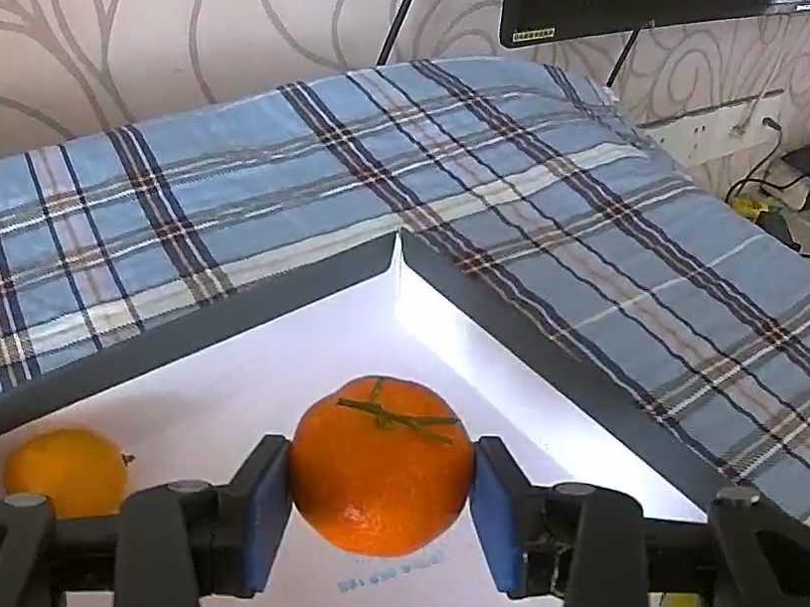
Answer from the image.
Q: What's the large orange @ (382,457)'s width, in millimeters? Format: JSON
A: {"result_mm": 35}
Q: Quick one: the smaller orange fruit @ (73,466) or the large orange @ (382,457), which is farther out from the camera? Format: JSON
A: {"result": "smaller orange fruit"}
Q: What distance separates the large orange @ (382,457) from the smaller orange fruit @ (73,466), in millimeters? Format: JSON
A: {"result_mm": 110}
